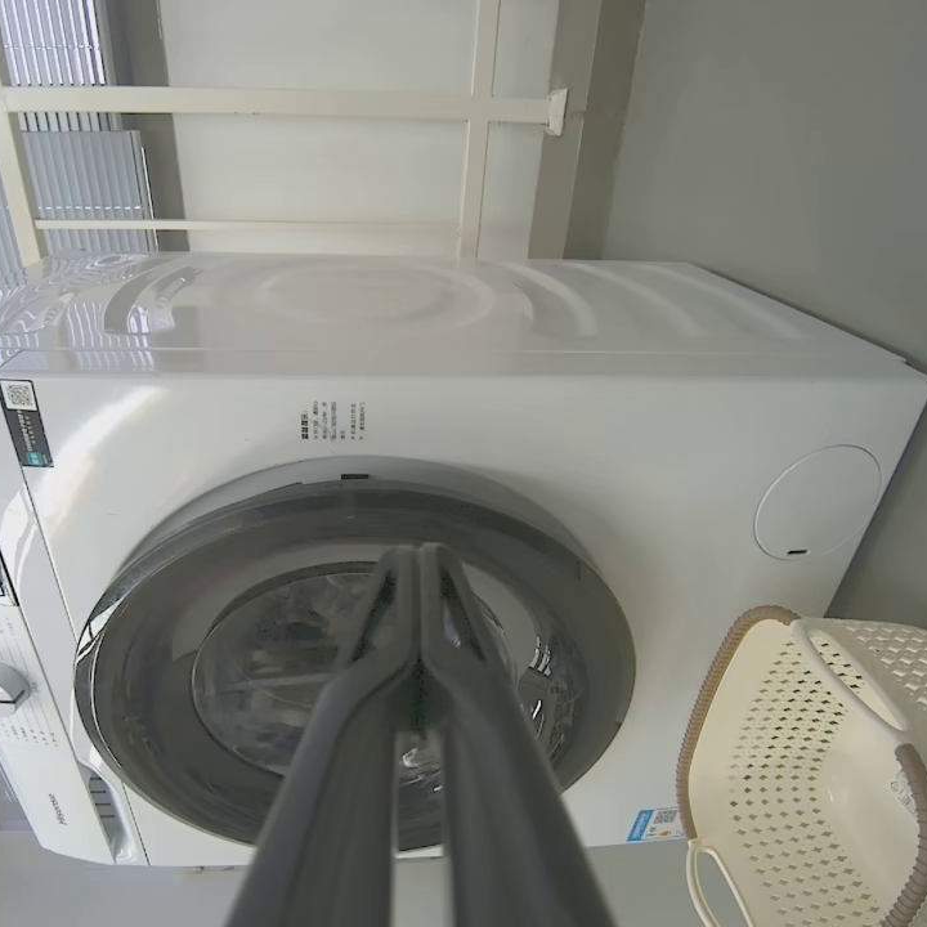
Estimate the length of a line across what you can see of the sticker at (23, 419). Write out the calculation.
Actual size ≈ 5.8 cm
Opposite edges: (13, 380), (36, 466)
Apparent size = sqrt((36 - 13)^2 + (466 - 380)^2) = 89 px
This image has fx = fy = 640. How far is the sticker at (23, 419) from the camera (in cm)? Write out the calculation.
Distance = focal length * actual size / apparent size = 640 * 5.8 / 89 = 41.7 cm
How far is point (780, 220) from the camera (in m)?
0.634
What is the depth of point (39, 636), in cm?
48.3
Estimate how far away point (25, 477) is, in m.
0.418
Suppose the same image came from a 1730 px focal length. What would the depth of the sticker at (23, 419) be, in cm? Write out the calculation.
Distance = focal length * actual size / apparent size = 1730 * 5.8 / 89 = 112.7 cm
